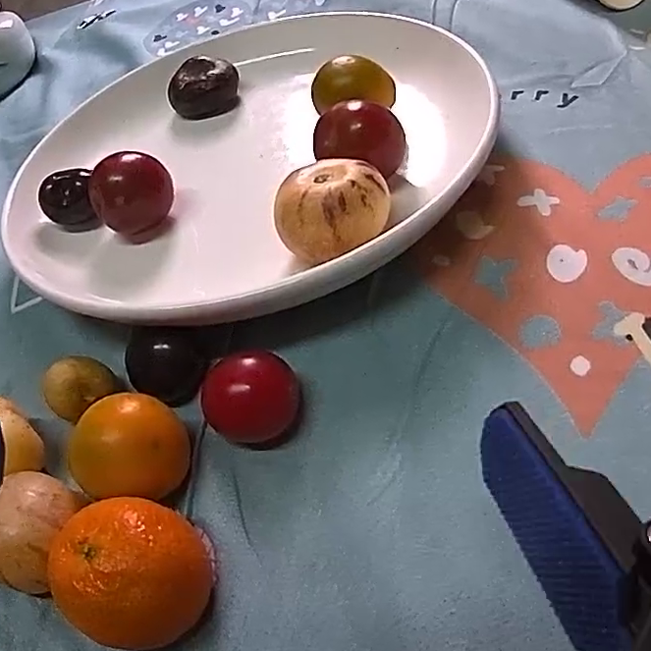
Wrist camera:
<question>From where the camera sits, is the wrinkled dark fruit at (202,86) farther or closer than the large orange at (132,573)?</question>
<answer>farther</answer>
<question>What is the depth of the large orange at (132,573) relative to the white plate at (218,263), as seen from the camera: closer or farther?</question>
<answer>closer</answer>
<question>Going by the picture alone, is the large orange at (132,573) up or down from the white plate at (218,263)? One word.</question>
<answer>down</answer>
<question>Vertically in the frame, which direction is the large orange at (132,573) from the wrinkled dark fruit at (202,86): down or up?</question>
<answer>down</answer>
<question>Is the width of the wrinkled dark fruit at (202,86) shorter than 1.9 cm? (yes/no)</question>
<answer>no</answer>
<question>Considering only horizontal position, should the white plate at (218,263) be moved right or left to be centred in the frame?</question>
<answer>right</answer>
